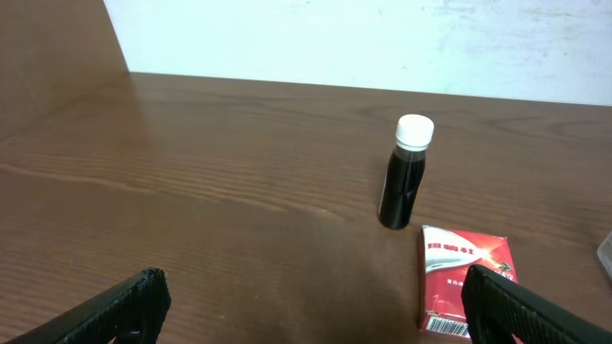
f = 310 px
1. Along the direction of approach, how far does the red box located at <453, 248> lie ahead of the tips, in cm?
About 13cm.
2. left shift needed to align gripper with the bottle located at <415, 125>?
No.
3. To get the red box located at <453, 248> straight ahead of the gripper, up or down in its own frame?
Down.
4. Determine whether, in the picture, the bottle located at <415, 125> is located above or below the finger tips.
Above.
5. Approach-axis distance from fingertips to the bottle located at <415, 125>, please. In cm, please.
About 17cm.
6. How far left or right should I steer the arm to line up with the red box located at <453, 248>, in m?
Right by 0.12m.
